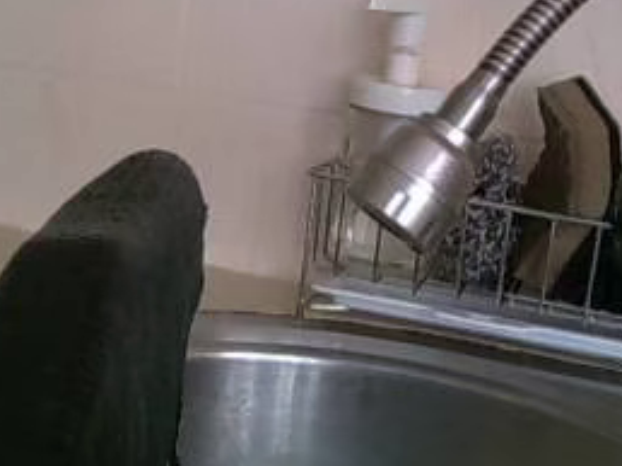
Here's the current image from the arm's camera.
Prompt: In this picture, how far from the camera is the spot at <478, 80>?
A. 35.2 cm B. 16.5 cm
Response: A

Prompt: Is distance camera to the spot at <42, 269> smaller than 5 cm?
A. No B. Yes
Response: A

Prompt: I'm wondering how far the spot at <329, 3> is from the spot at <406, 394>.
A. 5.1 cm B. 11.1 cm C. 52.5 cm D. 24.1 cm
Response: D

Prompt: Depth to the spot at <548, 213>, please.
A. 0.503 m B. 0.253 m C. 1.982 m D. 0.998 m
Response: A

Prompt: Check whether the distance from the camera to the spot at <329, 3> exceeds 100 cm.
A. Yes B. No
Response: B

